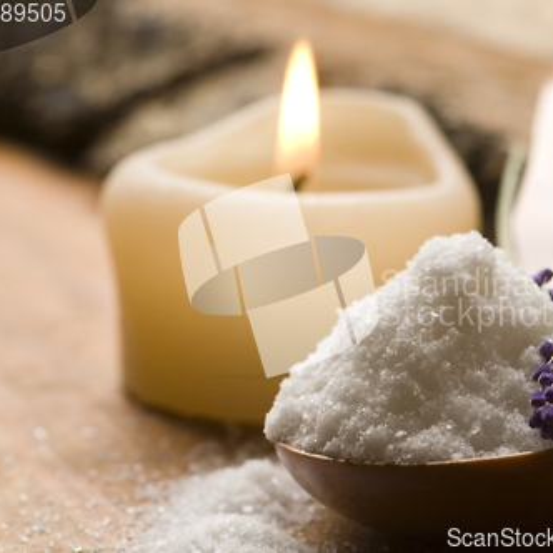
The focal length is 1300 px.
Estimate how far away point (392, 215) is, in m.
0.234
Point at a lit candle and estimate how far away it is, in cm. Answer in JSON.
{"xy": [337, 197], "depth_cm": 23.6}
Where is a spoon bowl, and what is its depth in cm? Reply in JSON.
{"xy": [498, 475], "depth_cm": 18.4}
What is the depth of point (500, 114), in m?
0.318
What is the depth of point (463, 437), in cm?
19.0
